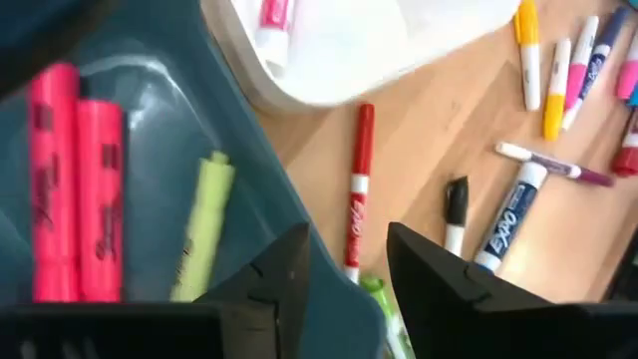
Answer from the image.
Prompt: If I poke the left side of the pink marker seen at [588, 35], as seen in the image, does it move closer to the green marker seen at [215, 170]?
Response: no

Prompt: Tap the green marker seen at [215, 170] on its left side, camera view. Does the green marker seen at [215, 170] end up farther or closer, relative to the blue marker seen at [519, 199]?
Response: closer

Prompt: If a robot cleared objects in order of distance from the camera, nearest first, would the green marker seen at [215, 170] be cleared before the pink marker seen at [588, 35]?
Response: yes

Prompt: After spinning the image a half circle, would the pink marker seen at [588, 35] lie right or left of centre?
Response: left

